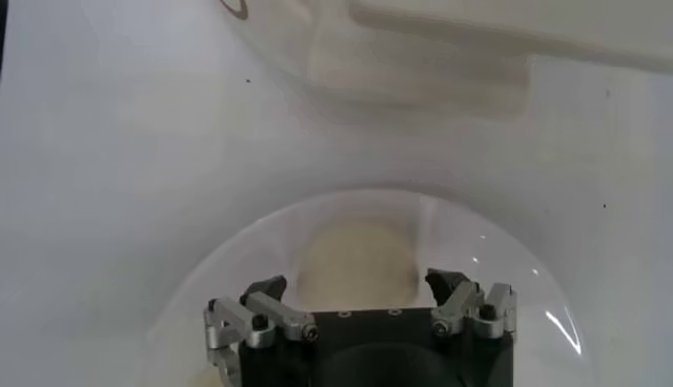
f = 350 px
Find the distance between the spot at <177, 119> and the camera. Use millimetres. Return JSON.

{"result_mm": 231}

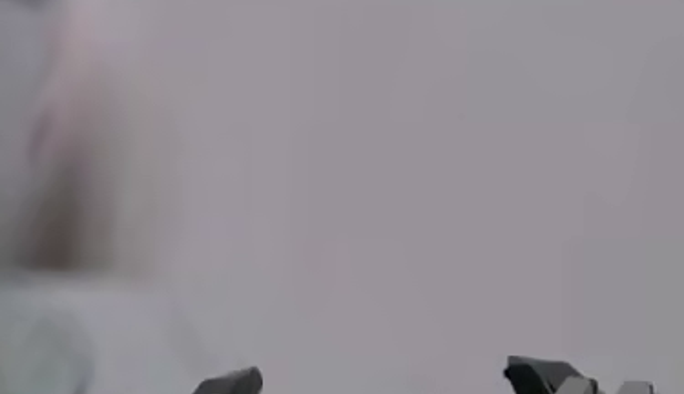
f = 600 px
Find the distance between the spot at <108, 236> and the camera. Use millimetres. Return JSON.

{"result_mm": 981}

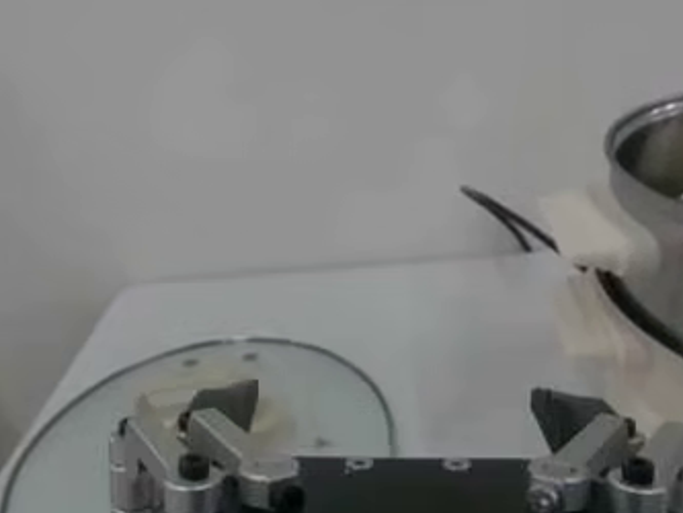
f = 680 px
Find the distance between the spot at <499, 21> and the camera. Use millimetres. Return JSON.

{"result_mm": 629}

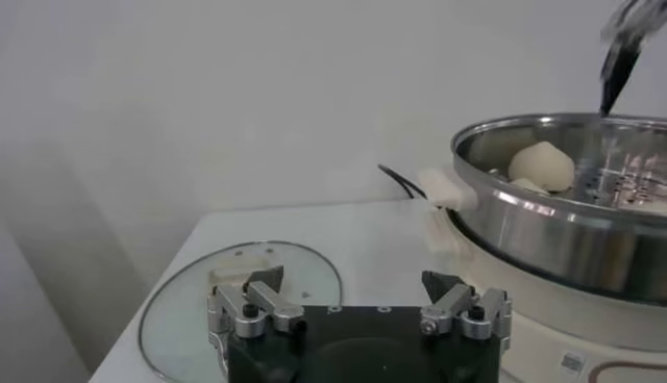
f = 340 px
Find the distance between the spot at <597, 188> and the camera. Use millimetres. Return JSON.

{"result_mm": 416}

